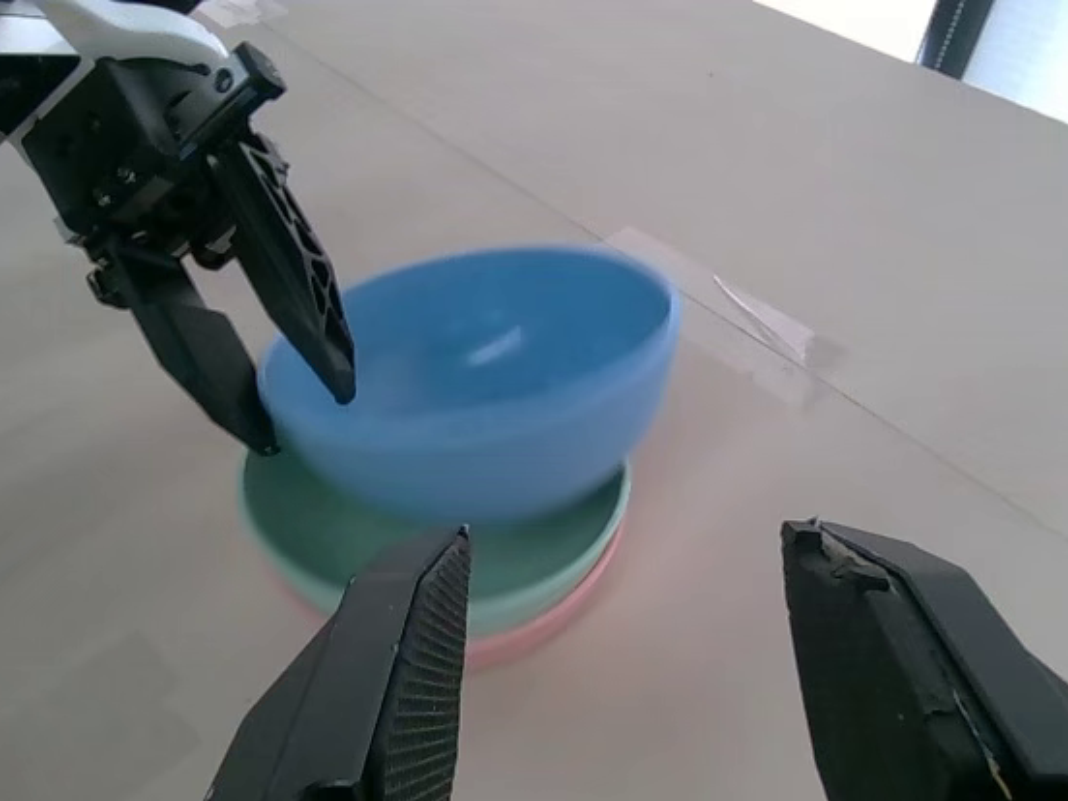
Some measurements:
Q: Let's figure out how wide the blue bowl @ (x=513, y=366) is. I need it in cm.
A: 12.6cm, roughly.
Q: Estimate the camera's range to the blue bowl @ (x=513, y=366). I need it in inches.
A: About 12.0in.
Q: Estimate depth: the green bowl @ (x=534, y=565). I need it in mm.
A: It's roughly 249mm from the lens.
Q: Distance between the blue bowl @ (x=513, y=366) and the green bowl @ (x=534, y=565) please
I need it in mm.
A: It's about 91mm.
